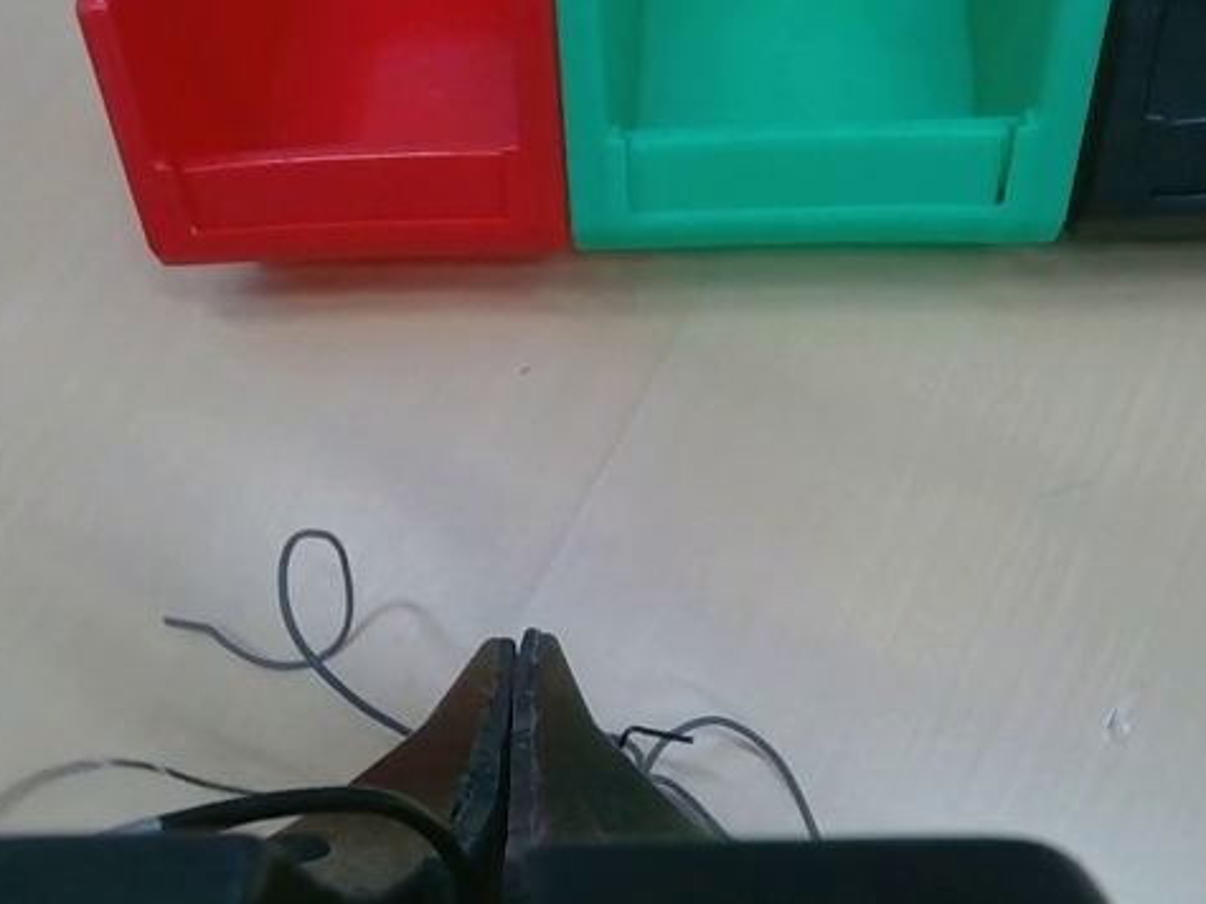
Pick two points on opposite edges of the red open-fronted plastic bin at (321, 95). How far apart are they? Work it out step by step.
Actual size ≈ 11.9 cm
Edges: (100, 90), (559, 90)
Size in the image = 559 - 100 = 459 px
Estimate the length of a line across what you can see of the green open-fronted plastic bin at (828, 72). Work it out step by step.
Actual size ≈ 11.9 cm
Edges: (564, 82), (1093, 82)
Size in the image = 1093 - 564 = 529 px
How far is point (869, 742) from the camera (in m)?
0.235
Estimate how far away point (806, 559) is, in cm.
25.1
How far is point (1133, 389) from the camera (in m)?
0.253
